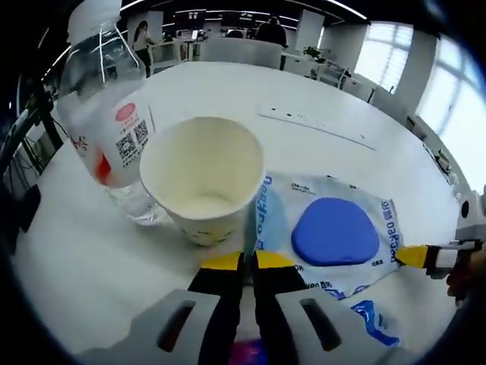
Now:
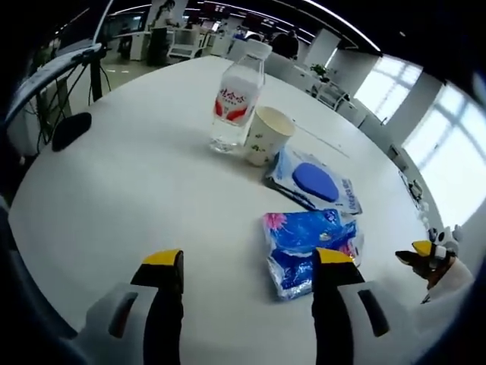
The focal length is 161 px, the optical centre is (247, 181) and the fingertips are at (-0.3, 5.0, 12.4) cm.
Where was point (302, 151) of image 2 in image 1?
[312, 175]
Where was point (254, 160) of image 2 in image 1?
[199, 241]
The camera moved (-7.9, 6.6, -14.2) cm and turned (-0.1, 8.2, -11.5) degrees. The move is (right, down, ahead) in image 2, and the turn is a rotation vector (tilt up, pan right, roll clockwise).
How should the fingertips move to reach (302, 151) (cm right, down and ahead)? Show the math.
In image 1: (312, 175)
Lens distortion: small
With the camera's turn undone = (312, 175) rotated by (0.1, -8.2, 11.5) degrees = (287, 185)
Disparity in y = 185 - 151 = 34 px
Pixels from centre = 185 - 181 = 4 px
Depth = (focal length · move down - pixels from centre · move ahead) / disparity = (161 · 6.6 - 4 · (-14.2)) / 34 = (1062.6 - (-56.8)) / 34 = 1119.4 / 34 = 32.9 cm
Right of the camera ≈ 11.8 cm
Down from the camera ≈ -6.4 cm
Offset = (right, down, depth) - fingertips = (11.8, -6.4, 32.9) - (-0.3, 5.0, 12.4) = (12.1, -11.4, 20.5) cm
Between the fingers? no
